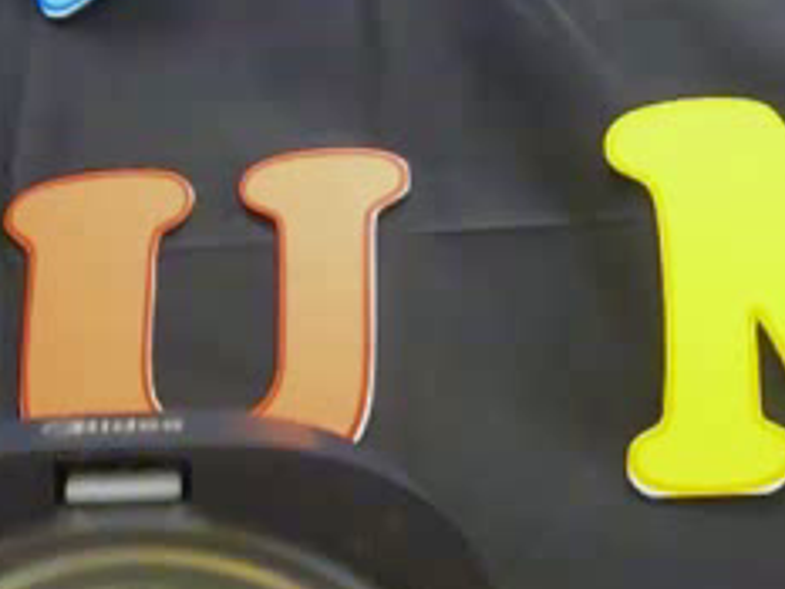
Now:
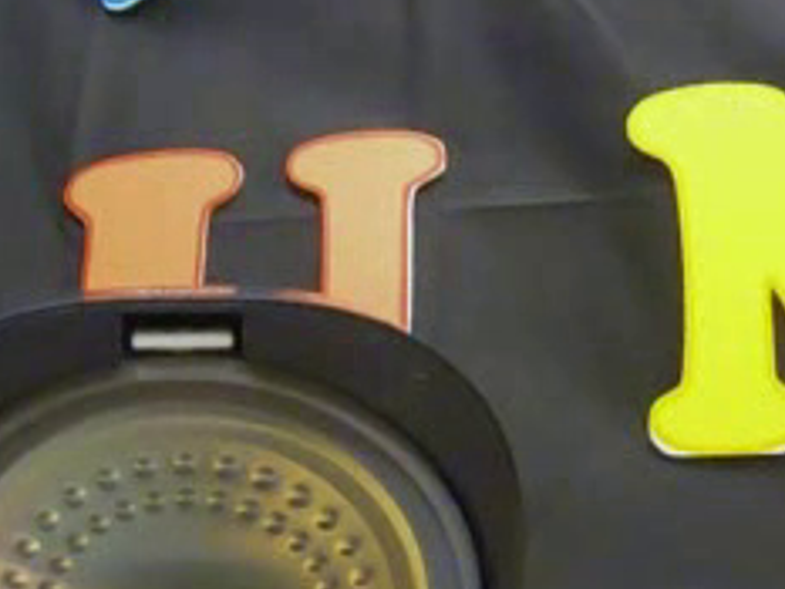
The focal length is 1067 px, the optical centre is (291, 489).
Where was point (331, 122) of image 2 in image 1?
[288, 140]
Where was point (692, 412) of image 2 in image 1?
[673, 450]
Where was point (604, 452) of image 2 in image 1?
[581, 493]
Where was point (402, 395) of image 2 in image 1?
[363, 536]
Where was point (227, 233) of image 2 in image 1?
[177, 261]
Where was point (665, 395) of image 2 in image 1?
[645, 432]
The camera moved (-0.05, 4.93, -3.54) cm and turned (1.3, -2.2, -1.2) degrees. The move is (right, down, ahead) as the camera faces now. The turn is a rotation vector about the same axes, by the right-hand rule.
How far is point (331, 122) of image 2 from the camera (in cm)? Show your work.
In image 1: (288, 140)
Lens distortion: too large to triangulate
Depth by eye ≈ 77.2 cm
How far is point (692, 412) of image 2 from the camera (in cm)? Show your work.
In image 1: (673, 450)
Lens distortion: too large to triangulate
Depth by eye ≈ 65.4 cm
